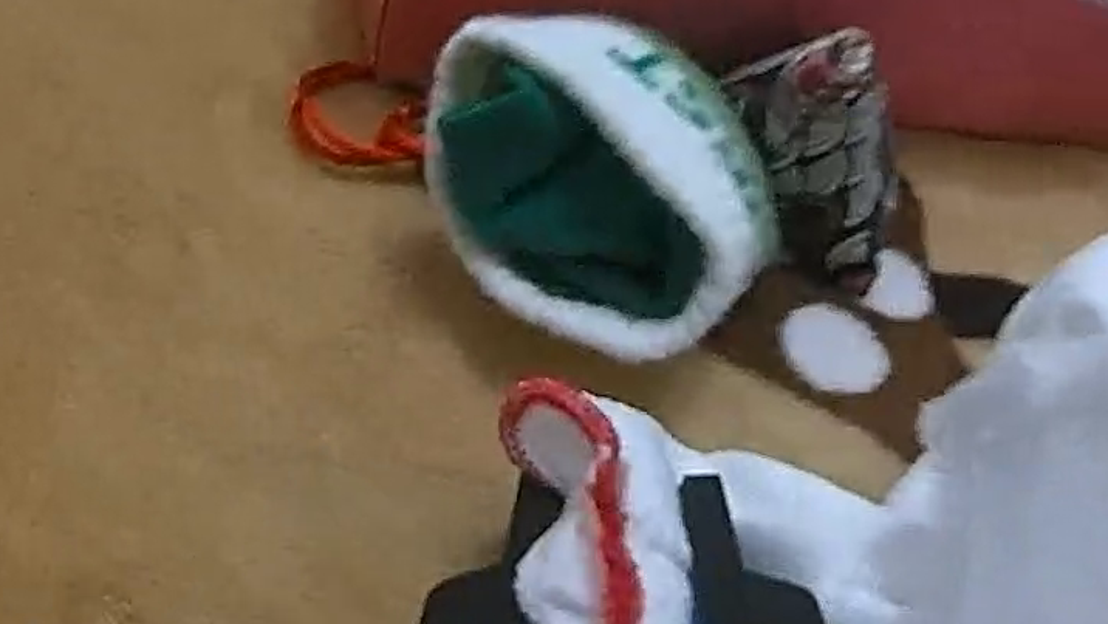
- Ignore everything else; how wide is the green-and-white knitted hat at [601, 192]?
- 5.8 cm
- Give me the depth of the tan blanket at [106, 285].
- 13.2 cm
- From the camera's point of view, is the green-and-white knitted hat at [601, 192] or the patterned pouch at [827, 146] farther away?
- the patterned pouch
